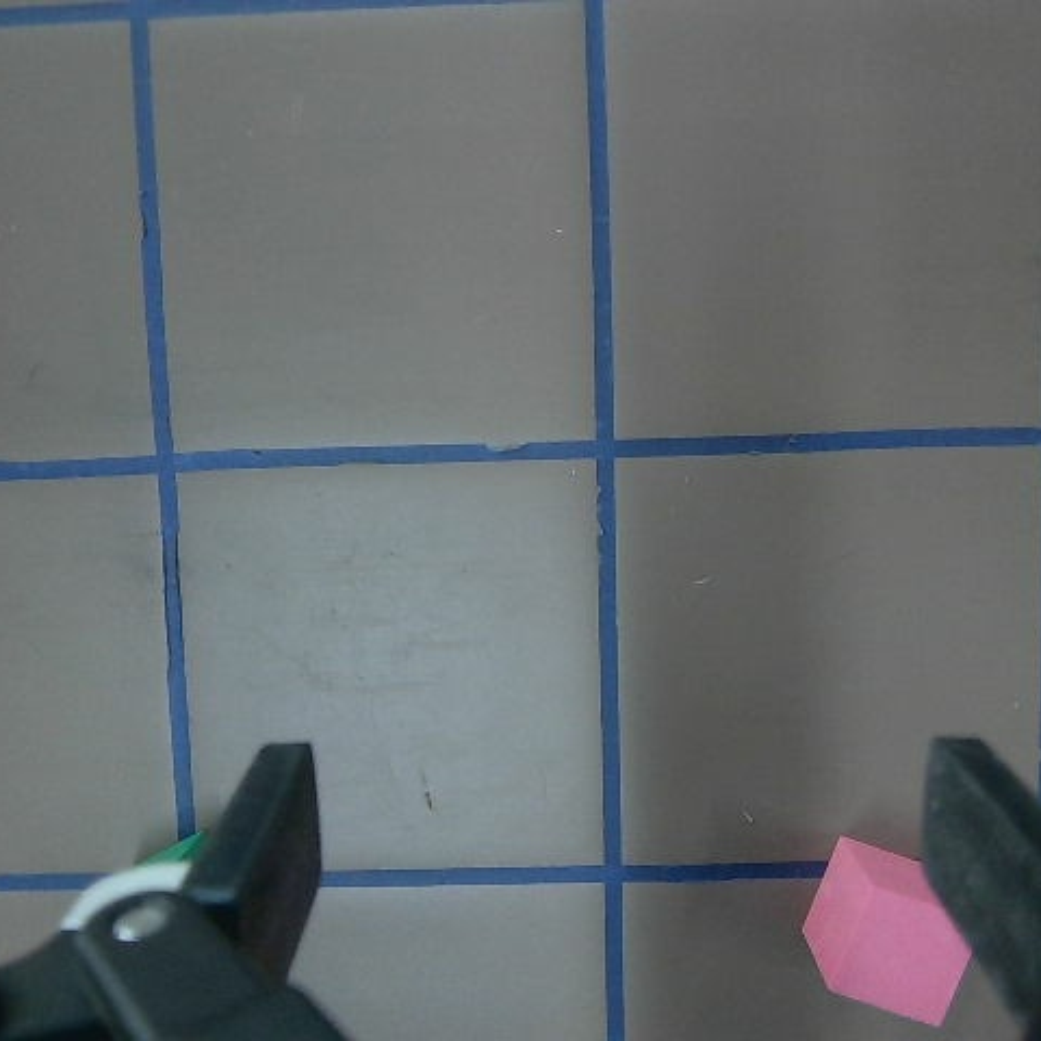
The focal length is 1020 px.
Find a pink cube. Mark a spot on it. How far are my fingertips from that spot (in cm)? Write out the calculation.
Where the fingertips would meet: at (619, 763), depth: about 15.9 cm
Pink cube: at (888, 948), depth: about 50.2 cm
Ahead = object depth - fingertip depth = 50.2 - 15.9 = 34.3 cm
Right of the fingertips: about 15.8 cm
Down from the fingertips: about 17.5 cm
Total distance = sqrt(ahead^2 + right^2 + down^2) = sqrt(34.3^2 + 15.8^2 + 17.5^2) = 41.6 cm
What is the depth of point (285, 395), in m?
0.543
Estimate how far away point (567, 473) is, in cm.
54.4
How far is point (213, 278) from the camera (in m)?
0.538
